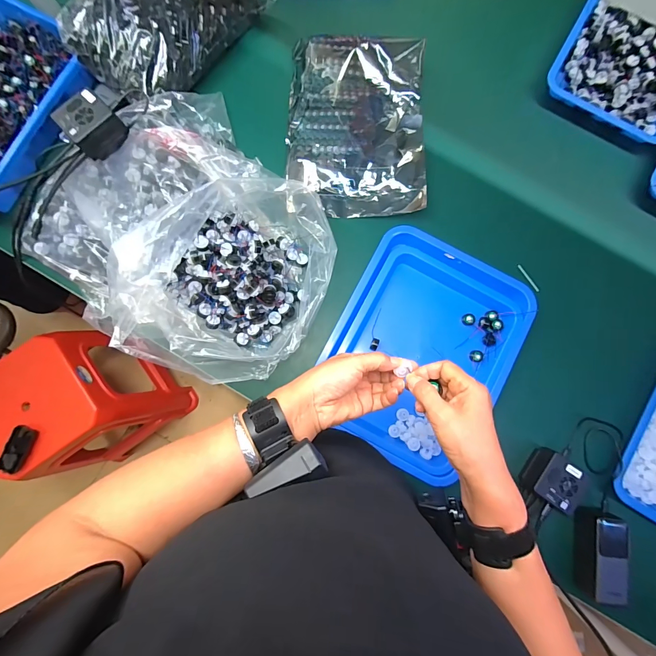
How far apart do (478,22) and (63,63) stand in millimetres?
797

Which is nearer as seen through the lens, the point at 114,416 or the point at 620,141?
the point at 620,141

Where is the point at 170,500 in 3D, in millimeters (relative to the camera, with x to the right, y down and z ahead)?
(-127, 139, 264)

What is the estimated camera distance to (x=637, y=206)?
640mm

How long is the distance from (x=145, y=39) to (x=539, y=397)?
0.957m

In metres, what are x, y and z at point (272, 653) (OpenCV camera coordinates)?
(-0.025, 0.146, 0.146)

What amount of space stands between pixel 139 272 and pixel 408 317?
43.6cm

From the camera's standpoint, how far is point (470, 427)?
12.07 inches

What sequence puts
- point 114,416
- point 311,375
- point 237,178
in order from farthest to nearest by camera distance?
point 114,416
point 237,178
point 311,375

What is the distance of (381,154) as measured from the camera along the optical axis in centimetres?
61.0

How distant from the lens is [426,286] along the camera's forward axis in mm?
602

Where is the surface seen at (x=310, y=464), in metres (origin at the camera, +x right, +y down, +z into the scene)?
(-0.015, 0.117, 0.279)

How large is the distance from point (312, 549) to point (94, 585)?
125 mm

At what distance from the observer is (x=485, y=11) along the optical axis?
637mm

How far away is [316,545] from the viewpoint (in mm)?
209

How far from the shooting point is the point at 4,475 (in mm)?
818

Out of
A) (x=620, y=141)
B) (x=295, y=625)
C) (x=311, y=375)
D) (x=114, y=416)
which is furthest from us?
(x=114, y=416)

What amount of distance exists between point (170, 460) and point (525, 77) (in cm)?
89.7

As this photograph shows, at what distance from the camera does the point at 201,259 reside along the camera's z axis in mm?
523

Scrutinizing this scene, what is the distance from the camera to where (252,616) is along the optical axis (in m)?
0.158

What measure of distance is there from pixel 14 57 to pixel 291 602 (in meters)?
0.927

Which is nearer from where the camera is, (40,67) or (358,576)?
(358,576)
